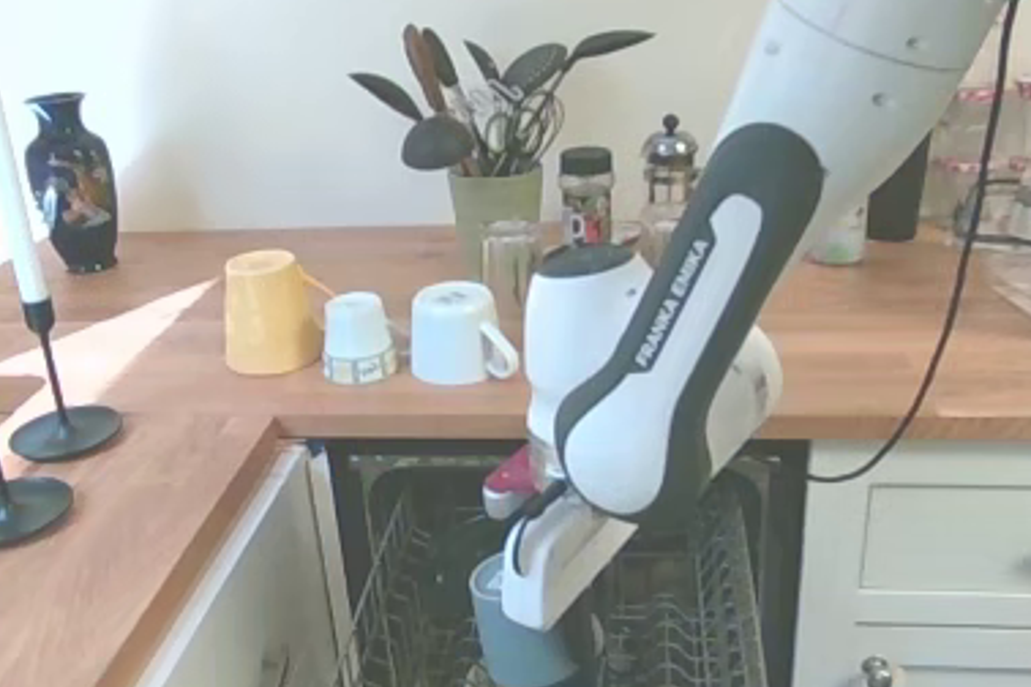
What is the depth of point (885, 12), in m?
0.535
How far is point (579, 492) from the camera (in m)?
0.778
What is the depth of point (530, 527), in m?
0.758
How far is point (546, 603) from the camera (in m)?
0.770
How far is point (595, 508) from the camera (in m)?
0.798
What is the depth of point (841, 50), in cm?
55.2
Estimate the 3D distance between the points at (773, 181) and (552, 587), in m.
0.346
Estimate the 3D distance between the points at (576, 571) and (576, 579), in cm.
0.7
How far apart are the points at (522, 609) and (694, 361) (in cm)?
25.7
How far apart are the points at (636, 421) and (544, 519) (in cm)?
16.9
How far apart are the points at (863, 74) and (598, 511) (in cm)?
37.3
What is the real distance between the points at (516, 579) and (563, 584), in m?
0.041
